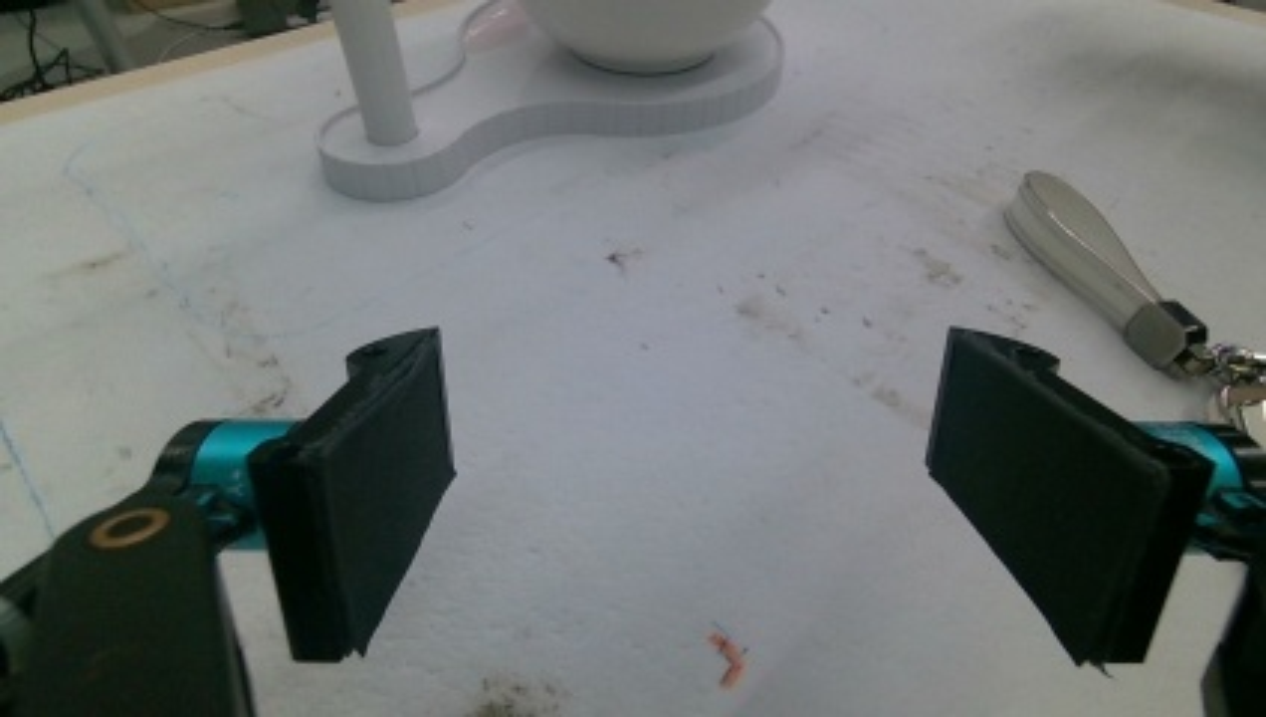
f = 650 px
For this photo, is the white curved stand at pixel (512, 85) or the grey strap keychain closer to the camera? The grey strap keychain.
